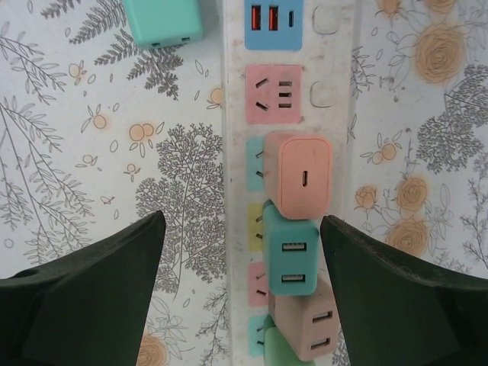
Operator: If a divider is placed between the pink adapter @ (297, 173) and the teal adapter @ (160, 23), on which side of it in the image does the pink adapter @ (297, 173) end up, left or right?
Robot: right
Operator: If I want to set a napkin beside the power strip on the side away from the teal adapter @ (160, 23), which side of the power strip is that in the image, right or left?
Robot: right
